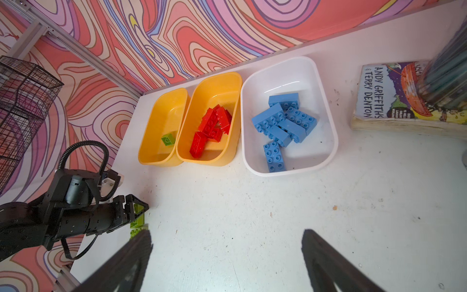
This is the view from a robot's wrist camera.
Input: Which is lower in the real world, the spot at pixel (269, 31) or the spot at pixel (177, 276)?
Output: It's the spot at pixel (177, 276).
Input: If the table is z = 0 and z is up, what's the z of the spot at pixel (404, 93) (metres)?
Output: Its height is 0.024 meters.
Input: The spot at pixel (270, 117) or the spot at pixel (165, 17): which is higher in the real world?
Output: The spot at pixel (165, 17) is higher.
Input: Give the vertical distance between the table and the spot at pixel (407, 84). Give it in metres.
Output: It's 0.022 meters up.
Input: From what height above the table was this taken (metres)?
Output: The camera is at 0.349 meters.
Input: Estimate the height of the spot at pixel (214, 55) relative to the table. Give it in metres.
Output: Its height is 0.036 meters.
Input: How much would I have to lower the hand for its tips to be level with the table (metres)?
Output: The tips are 0.256 meters up.
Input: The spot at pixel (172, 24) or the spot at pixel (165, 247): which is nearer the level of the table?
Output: It's the spot at pixel (165, 247).
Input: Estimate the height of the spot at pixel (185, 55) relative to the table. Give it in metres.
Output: It's 0.073 meters up.
